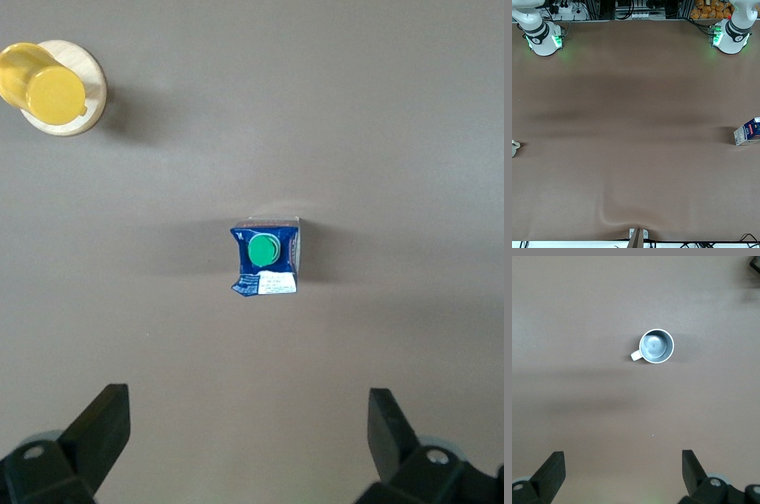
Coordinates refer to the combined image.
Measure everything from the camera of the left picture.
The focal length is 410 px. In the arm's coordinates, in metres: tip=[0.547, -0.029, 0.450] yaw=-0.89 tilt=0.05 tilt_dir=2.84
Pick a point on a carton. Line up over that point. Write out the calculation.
Carton: at (267, 256)
Spot straight below the gripper: (276, 287)
Gap right in the image ~ -0.008 m
Gap up in the image ~ 0.033 m
Image right, in the arm's axes = (cos(yaw), sin(yaw)) = (cos(-0.89), sin(-0.89)) = (0.629, -0.777)
Image up, in the arm's axes = (-sin(yaw), cos(yaw)) = (0.777, 0.629)
Move = gap right * image right + gap up * image up = -0.008 * (0.629, -0.777) + 0.033 * (0.777, 0.629) = (0.021, 0.027) m
Target = tip + move = (0.547, -0.029) + (0.021, 0.027) = (0.568, -0.002) m
Length of the move = sqrt(0.021**2 + 0.027**2) = 0.034 m
Lined up before moving (within 0.02 m)? 0.034 >= 0.02, so no
